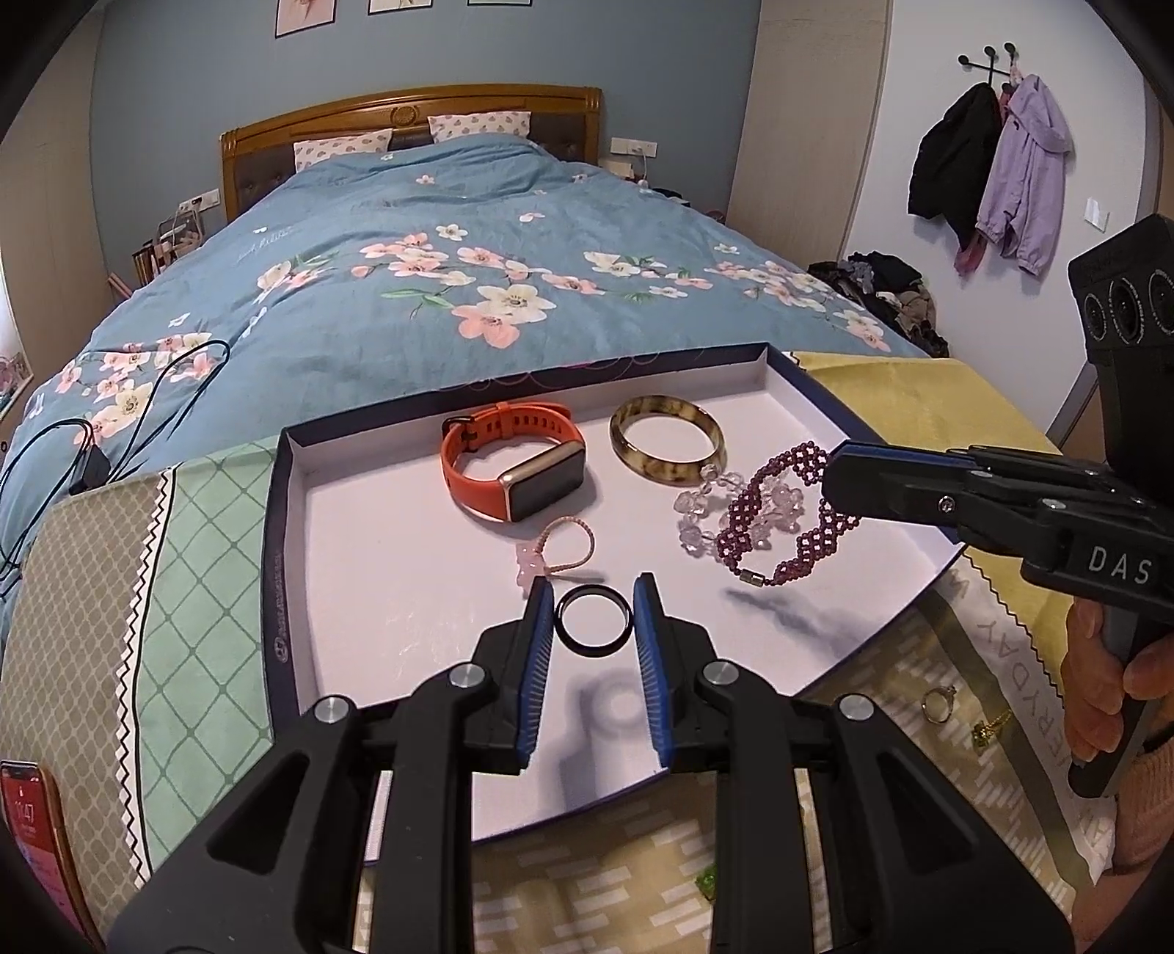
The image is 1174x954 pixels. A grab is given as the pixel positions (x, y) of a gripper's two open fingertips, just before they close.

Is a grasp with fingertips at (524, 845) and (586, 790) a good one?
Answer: No

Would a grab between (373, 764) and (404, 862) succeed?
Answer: No

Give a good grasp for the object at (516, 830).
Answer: [[546, 782], [580, 851]]

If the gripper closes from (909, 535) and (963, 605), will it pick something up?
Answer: No

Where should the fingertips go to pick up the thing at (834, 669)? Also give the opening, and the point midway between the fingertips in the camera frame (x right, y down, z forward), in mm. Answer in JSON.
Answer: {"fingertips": [[872, 604], [903, 647]], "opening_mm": 26, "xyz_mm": [130, 66, 159]}

